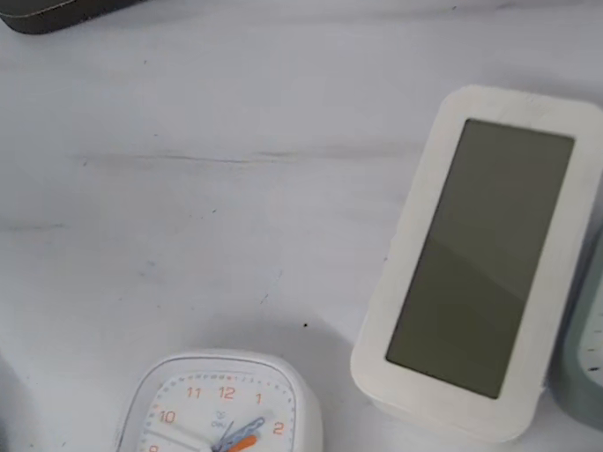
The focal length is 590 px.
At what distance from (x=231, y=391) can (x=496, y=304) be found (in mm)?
123

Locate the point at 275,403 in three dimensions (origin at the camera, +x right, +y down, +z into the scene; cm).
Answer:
(-1.2, 7.6, 26.1)

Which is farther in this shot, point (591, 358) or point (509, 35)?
point (509, 35)

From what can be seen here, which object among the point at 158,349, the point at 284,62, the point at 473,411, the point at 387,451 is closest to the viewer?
the point at 473,411

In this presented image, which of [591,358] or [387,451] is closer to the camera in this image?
[591,358]

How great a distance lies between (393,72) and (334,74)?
3.6 centimetres

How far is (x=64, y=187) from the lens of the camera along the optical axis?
0.394 meters

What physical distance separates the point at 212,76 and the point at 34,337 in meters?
0.191

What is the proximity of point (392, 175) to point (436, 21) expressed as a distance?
97 millimetres

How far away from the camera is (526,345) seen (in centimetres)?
22.7

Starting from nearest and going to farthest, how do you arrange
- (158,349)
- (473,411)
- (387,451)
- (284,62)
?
(473,411), (387,451), (158,349), (284,62)

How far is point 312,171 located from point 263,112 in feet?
0.181

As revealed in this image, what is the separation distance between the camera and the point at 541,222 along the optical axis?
0.811 ft

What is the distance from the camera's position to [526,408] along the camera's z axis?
0.217 meters

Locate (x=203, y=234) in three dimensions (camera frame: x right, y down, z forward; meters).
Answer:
(-0.058, 0.006, 0.346)

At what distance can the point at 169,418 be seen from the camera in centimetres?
27.0

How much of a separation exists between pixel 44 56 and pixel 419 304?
355mm

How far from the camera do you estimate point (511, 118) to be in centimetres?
27.0

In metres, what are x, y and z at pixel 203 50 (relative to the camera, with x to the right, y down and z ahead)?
(-0.067, -0.107, 0.410)

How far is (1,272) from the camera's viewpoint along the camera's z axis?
0.377m

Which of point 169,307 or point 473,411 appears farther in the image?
point 169,307

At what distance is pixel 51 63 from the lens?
0.450 meters

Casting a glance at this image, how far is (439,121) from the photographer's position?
11.01 inches
